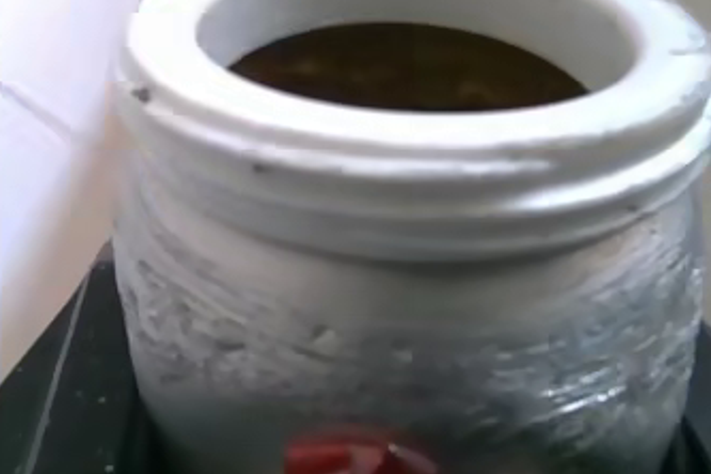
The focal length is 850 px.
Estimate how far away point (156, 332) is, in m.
0.061
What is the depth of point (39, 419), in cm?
6.3
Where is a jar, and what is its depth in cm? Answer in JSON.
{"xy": [457, 285], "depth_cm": 5.3}
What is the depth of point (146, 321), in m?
0.062
